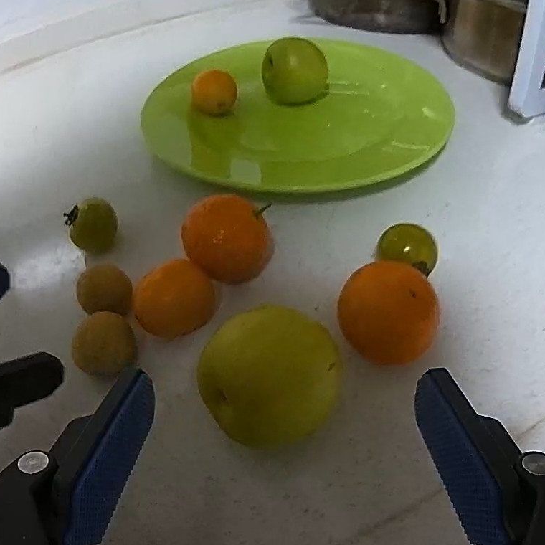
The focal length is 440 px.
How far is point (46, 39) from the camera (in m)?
0.453
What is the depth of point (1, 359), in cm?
18.4
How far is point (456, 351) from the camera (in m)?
0.181
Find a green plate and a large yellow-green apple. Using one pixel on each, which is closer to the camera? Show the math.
Green plate: at (384, 116), depth: about 30.1 cm
Large yellow-green apple: at (268, 375), depth: about 13.3 cm
Depths: 13.3 < 30.1
Answer: large yellow-green apple
